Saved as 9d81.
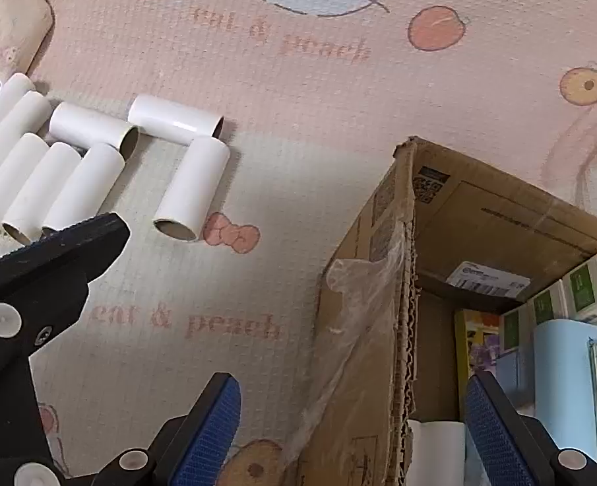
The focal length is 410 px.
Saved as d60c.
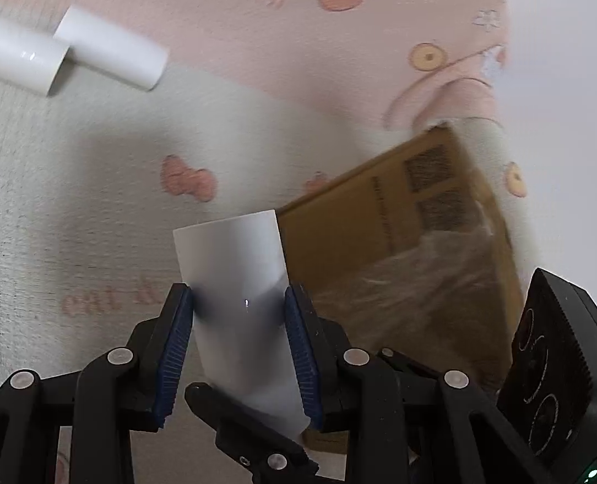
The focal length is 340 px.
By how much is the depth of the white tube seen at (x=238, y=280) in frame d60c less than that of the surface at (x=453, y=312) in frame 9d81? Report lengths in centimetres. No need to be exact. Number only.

24

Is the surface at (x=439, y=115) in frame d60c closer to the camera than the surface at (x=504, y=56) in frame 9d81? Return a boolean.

false

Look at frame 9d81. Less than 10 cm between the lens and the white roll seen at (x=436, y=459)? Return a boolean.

false

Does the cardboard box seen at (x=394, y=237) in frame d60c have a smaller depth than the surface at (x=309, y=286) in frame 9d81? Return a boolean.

true

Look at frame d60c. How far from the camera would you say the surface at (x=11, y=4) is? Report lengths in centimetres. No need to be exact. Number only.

14

